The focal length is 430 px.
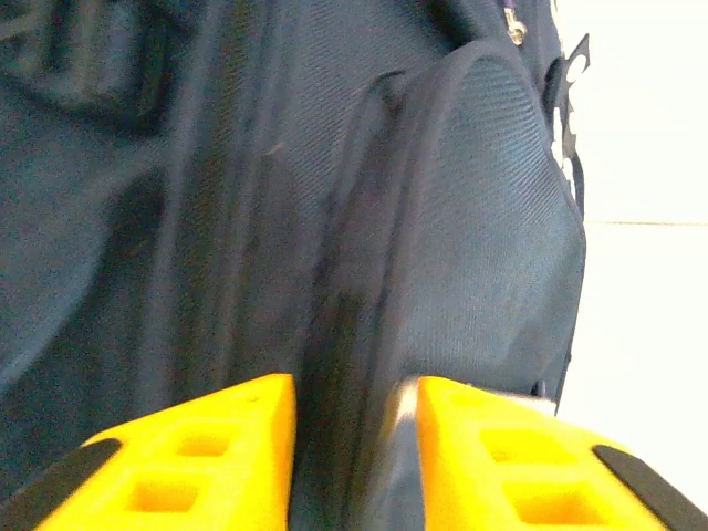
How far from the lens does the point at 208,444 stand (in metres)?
0.072

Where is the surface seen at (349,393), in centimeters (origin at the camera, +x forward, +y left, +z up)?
(9.9, 0.1, -3.0)

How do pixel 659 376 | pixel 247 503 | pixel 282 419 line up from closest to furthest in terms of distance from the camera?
pixel 247 503
pixel 282 419
pixel 659 376

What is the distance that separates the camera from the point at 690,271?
25.30 inches

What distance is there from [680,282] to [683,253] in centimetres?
4.6

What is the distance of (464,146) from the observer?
0.114 meters

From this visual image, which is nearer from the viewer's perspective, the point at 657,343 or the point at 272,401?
the point at 272,401

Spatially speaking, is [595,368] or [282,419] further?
[595,368]

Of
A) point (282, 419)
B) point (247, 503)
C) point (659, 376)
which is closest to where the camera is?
point (247, 503)

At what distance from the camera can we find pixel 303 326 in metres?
0.110

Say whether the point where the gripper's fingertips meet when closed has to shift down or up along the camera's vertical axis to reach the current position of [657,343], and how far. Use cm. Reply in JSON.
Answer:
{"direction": "down", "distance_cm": 9.0}

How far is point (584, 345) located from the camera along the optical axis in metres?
0.694

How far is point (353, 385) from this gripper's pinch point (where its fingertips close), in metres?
0.004

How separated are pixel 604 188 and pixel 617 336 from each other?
9.13 inches

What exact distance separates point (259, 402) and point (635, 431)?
727 mm

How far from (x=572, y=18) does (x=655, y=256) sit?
0.467 metres

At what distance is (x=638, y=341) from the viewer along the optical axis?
25.74 inches

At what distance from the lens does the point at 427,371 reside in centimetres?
11.4

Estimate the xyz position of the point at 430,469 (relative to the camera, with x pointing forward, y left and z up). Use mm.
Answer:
(82, -15, -39)

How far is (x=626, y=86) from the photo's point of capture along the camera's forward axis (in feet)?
1.400

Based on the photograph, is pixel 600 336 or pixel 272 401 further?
pixel 600 336

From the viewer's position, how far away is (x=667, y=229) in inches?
26.58

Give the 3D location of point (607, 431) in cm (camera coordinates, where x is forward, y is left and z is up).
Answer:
(64.1, -38.2, -25.2)

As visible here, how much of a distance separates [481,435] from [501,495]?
0.050 ft

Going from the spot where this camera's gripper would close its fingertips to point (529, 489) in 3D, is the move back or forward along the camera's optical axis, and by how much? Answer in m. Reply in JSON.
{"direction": "back", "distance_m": 0.038}

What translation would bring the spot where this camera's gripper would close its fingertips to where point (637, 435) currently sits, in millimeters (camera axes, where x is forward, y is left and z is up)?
(525, -412, -219)

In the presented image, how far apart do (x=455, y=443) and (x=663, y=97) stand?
50.4 centimetres
